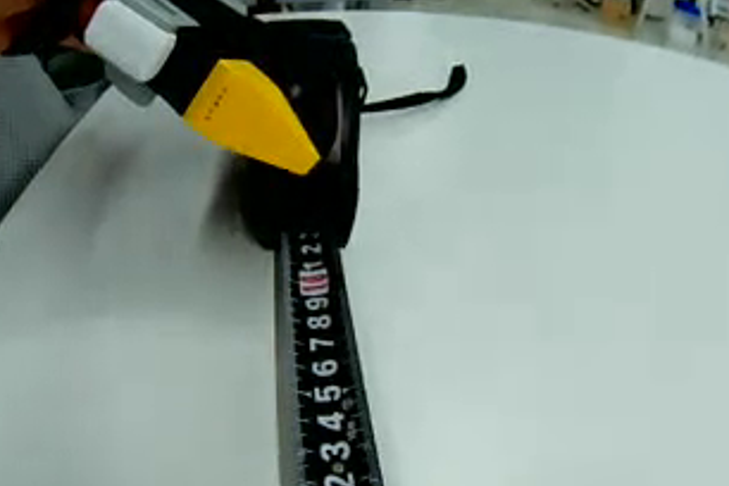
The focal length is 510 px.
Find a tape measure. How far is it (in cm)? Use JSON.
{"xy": [337, 477], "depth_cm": 12.5}
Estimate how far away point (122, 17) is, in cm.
15.2
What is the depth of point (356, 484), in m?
0.122
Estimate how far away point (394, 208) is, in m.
0.249
